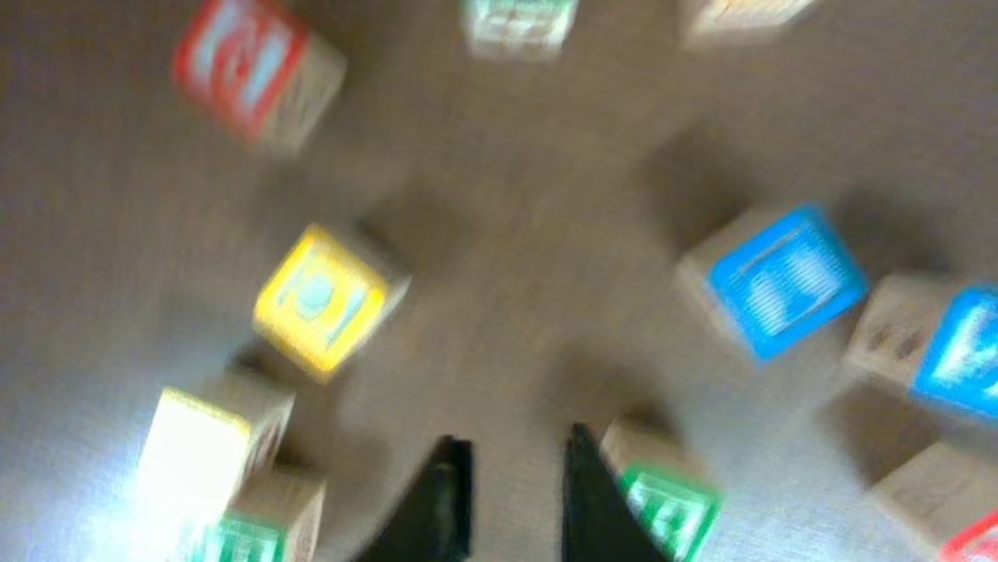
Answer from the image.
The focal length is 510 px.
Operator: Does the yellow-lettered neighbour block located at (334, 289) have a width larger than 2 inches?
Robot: No
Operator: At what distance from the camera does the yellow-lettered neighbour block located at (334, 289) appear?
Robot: That's 14.6 centimetres.
